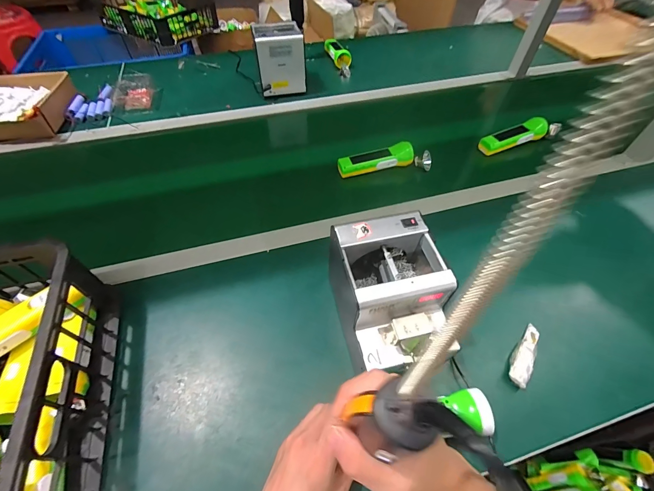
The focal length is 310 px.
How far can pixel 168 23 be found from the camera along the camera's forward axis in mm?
1561

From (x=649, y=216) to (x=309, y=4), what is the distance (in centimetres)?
208.9

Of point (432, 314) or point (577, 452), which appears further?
point (577, 452)

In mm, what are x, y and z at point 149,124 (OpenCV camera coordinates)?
(-447, -304, 779)

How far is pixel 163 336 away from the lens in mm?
467

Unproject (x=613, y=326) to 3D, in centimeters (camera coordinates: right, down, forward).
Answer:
(46.2, 13.1, 50.0)

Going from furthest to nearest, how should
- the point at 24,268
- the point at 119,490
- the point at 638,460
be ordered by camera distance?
the point at 638,460, the point at 24,268, the point at 119,490

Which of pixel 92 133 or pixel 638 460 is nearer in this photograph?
pixel 92 133

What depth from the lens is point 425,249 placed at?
41.6 cm

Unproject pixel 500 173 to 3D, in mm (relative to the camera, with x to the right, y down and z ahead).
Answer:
(480, -198, 858)

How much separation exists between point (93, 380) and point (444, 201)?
0.647 meters

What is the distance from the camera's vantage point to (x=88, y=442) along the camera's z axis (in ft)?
1.245

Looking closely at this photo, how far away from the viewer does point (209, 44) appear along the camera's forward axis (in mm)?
2018

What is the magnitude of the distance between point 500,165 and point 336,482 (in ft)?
2.756

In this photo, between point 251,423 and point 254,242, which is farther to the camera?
point 254,242

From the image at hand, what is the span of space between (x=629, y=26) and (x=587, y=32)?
0.127 meters

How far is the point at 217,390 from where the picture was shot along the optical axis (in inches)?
16.68

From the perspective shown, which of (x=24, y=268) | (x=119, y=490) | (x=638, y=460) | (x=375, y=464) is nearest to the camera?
(x=375, y=464)

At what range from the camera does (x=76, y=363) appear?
37.2 cm

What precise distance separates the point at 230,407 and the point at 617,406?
522 mm

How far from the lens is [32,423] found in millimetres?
293

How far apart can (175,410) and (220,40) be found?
2.315 m

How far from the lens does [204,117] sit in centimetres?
81.6
